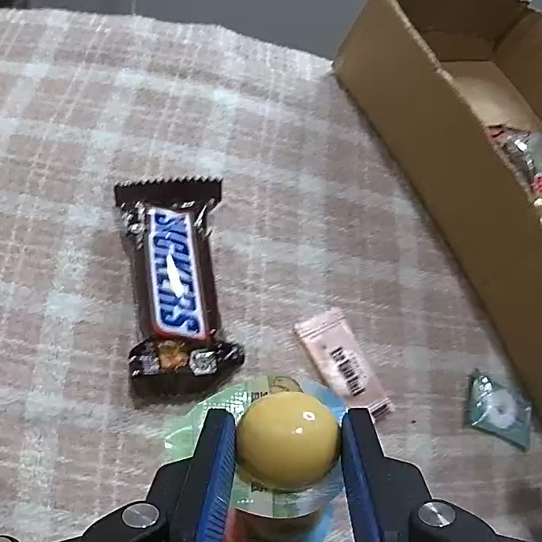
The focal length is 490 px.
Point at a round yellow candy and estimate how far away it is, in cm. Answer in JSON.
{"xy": [286, 434], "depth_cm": 11.5}
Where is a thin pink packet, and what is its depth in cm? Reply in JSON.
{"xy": [326, 334], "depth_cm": 19.1}
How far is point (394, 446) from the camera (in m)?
0.185
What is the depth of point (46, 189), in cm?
17.5
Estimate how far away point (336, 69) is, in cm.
25.0
